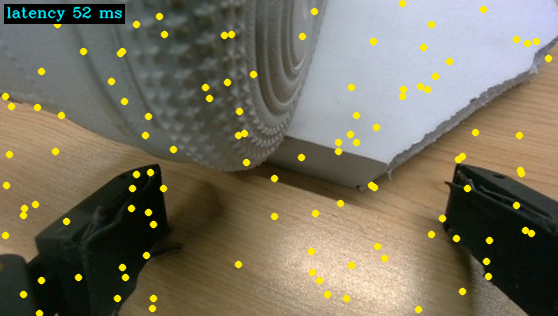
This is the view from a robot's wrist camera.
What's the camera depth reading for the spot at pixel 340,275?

9.1cm

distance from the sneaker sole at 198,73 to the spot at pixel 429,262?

9.3cm

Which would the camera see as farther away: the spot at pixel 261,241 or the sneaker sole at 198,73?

The spot at pixel 261,241

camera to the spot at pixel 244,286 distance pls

8.9cm

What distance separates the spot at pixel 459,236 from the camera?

8.0cm

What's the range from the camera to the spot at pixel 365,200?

10.5cm

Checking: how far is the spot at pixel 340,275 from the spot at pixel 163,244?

6.0cm

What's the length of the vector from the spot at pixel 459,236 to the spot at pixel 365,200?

3.3cm

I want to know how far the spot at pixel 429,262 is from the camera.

9.3cm

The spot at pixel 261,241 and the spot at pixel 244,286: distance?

1.5cm

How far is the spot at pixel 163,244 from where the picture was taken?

9.7cm

